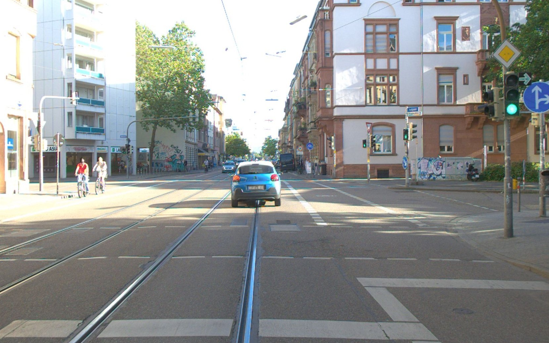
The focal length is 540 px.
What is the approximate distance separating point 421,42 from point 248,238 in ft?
121

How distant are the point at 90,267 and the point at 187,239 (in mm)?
2975

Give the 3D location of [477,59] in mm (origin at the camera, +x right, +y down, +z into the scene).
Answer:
(16476, -8623, 43430)

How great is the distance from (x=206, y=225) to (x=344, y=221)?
3.50m

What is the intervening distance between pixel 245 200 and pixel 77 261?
971 centimetres

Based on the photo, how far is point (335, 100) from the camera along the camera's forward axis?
145ft

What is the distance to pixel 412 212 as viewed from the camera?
16.3 metres

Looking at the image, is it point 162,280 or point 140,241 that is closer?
point 162,280

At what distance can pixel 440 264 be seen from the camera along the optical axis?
837 cm

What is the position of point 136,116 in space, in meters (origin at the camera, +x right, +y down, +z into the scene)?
(-16.60, -6.29, 63.93)

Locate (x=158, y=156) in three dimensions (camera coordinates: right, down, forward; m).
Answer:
(-17.06, -2.07, 78.88)

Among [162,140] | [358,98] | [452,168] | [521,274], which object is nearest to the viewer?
[521,274]

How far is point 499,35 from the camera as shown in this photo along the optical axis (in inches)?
1544

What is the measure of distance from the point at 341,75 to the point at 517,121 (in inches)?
570

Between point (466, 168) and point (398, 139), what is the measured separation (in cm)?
663

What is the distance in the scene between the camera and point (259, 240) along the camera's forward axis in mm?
10499

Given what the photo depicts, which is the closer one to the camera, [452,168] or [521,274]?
[521,274]

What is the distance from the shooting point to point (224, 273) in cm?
749

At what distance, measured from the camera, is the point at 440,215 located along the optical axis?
50.6 feet

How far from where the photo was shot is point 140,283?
6.91m

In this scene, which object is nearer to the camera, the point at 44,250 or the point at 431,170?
the point at 44,250

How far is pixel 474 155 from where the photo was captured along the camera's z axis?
43682 mm

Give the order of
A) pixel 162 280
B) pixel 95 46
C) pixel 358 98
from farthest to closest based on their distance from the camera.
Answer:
1. pixel 95 46
2. pixel 358 98
3. pixel 162 280
